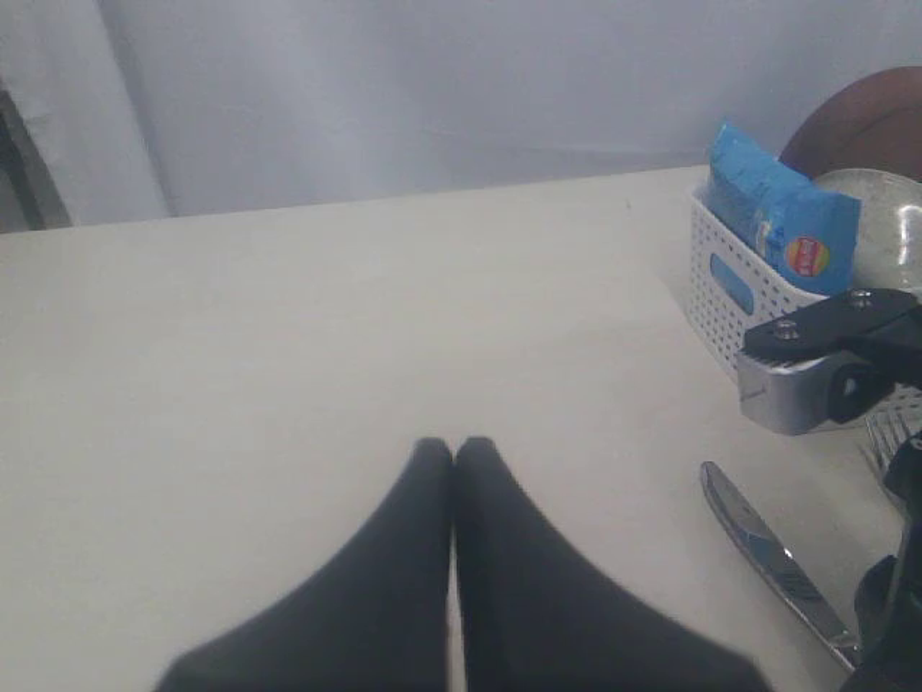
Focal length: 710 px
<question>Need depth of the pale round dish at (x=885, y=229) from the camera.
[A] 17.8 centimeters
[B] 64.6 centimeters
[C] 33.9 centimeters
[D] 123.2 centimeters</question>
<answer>C</answer>
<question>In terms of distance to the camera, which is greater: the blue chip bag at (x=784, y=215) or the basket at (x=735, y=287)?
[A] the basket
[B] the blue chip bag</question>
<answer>A</answer>
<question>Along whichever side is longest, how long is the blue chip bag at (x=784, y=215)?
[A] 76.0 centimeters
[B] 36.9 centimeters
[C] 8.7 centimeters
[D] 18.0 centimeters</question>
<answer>C</answer>
